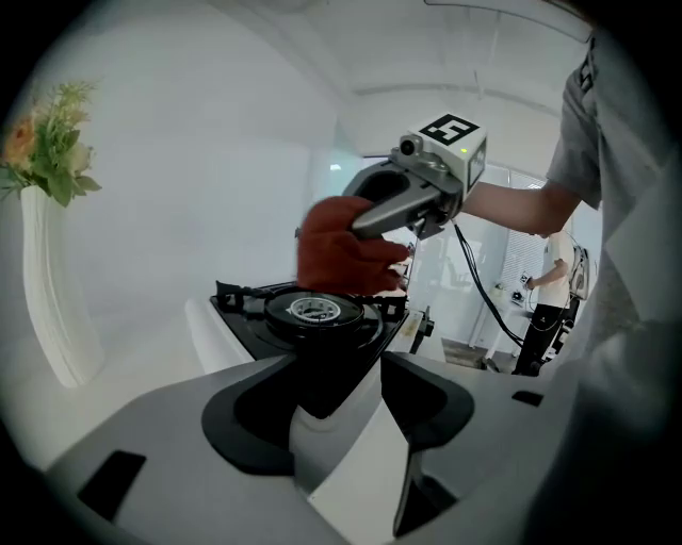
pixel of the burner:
<314, 312>
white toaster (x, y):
No white toaster visible.
